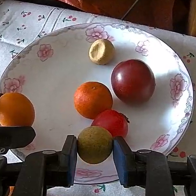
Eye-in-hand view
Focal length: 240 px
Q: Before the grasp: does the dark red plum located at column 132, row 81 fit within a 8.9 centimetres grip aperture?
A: Yes
